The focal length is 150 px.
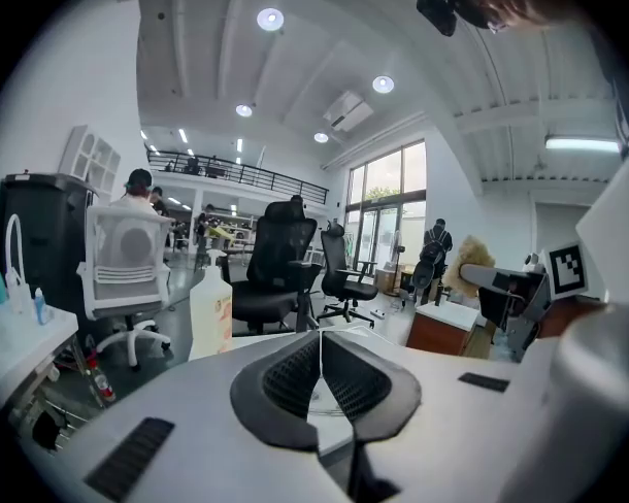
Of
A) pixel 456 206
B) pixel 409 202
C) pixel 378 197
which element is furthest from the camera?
pixel 378 197

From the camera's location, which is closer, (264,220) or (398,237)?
(264,220)

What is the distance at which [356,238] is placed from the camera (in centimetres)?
567.3

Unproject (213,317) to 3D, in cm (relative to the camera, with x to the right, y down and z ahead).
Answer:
(-23.3, 15.2, 31.0)

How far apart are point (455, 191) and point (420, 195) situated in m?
1.003

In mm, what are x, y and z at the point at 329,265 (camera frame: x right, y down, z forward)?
(153, 143, 1588)

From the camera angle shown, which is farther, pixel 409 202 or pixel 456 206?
pixel 409 202

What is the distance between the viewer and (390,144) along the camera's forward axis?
411.7 centimetres

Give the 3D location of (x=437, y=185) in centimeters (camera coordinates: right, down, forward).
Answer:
(288.0, -159.2, 293.8)

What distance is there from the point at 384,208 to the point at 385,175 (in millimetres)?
1190

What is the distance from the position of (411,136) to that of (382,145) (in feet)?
3.478

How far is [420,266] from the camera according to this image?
222.5 centimetres

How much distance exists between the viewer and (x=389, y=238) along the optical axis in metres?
4.457

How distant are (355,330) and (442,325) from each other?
0.721 metres

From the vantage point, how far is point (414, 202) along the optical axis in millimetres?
3797

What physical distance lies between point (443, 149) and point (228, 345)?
192.85 inches

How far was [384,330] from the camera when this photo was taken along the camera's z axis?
1.582 meters

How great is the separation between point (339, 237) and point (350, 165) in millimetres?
5428

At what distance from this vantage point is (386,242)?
453.3 centimetres

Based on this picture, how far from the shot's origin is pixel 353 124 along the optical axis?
4.290m

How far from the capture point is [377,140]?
421.2 cm

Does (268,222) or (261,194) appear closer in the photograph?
(268,222)

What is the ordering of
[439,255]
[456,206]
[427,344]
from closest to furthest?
[427,344] → [439,255] → [456,206]
